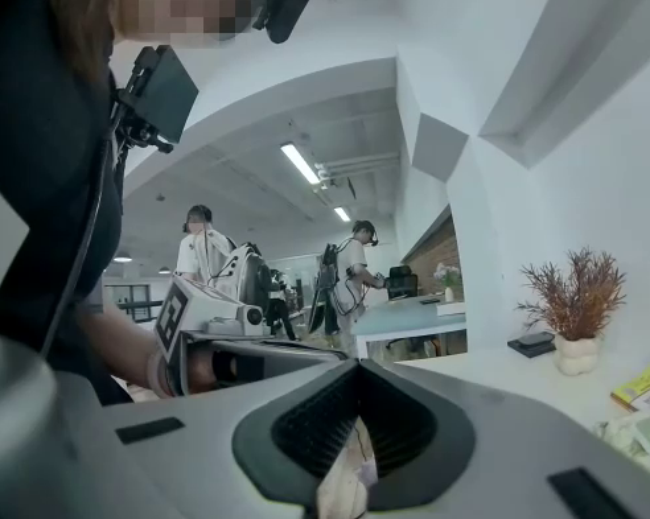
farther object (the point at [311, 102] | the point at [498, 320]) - The point at [311, 102]
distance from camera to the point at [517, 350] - 36.6 cm
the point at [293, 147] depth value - 249.2 cm
